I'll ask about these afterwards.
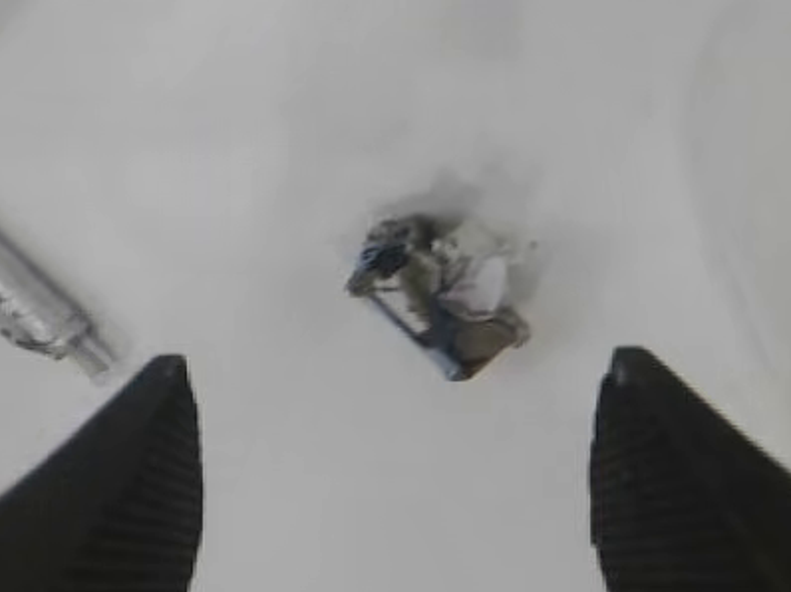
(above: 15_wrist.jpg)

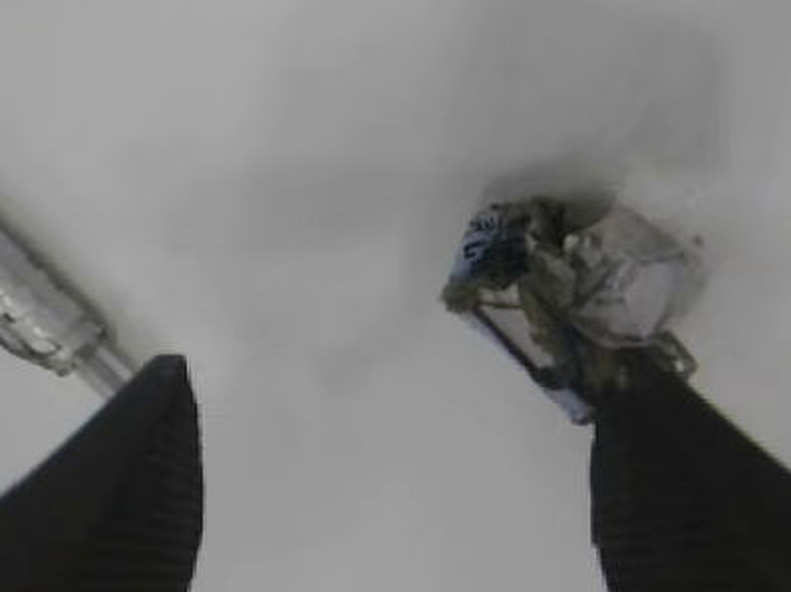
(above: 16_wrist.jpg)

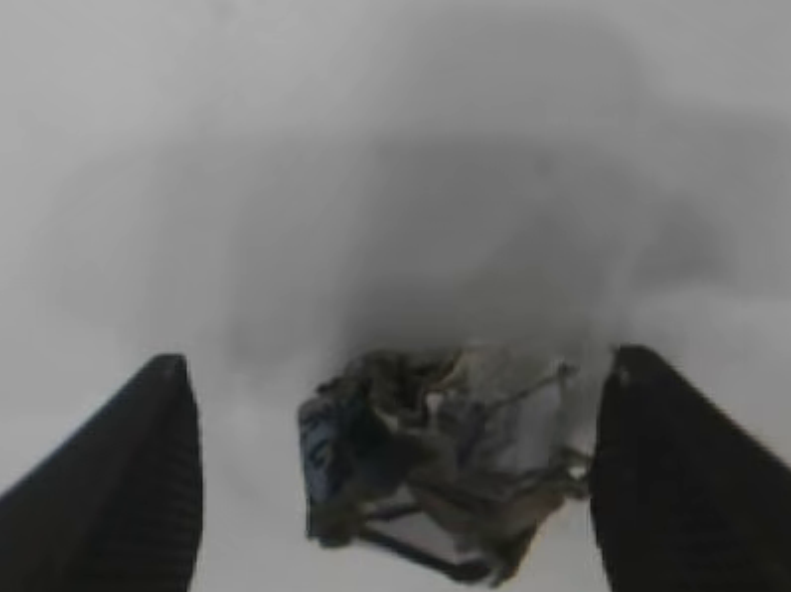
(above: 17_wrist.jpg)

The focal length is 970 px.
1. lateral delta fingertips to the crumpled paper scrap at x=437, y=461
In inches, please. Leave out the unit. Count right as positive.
0.2
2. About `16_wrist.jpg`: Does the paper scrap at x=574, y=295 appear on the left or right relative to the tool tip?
right
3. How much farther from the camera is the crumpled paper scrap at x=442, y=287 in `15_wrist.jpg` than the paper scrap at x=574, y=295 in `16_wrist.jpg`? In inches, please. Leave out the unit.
2.2
